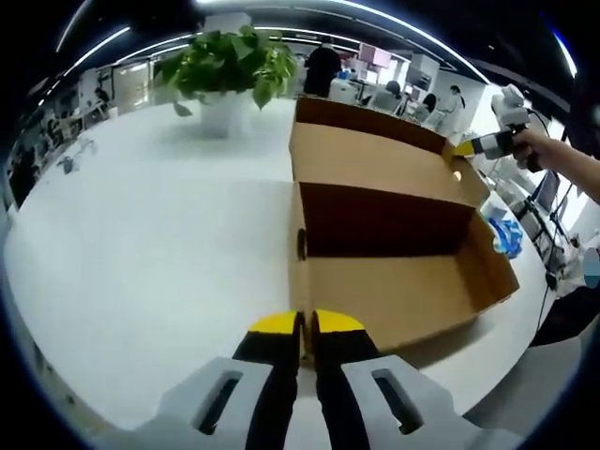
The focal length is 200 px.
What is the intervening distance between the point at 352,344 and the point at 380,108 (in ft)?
8.880

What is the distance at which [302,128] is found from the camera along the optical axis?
266 millimetres

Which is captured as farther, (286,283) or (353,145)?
(353,145)

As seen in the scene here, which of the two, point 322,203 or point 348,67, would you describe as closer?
point 322,203

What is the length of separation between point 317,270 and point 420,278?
135 mm

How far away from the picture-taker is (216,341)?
0.150 meters

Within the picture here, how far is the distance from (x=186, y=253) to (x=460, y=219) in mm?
371

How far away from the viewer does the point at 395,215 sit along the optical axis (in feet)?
0.685

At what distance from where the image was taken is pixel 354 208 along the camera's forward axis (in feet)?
0.655

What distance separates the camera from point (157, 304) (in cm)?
15.7

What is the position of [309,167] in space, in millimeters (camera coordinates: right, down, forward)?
(2, -63, 217)

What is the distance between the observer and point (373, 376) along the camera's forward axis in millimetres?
53

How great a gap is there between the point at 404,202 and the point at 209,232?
0.792 feet

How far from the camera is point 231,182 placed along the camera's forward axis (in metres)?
0.318

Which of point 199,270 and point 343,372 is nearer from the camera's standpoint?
point 343,372

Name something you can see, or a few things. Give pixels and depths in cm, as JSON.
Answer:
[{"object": "potted plant", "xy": [224, 66], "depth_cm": 27.6}, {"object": "lid", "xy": [375, 155], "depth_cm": 25.4}, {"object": "cardboard shoe box", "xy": [394, 281], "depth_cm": 21.1}]

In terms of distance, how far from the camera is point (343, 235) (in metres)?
0.224

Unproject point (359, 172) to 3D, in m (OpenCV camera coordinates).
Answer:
(0.061, -0.060, 0.225)
